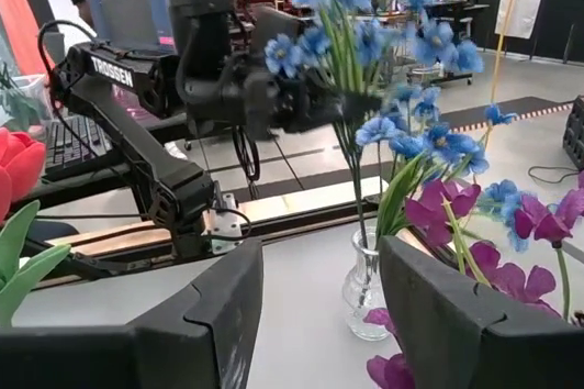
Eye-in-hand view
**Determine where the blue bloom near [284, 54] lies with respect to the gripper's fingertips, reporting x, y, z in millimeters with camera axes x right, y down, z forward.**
(-13, -133, 185)

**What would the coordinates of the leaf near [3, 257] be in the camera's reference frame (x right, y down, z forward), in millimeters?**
(-179, 41, 222)

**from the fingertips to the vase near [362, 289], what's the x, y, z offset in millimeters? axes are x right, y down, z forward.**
(76, 92, 298)

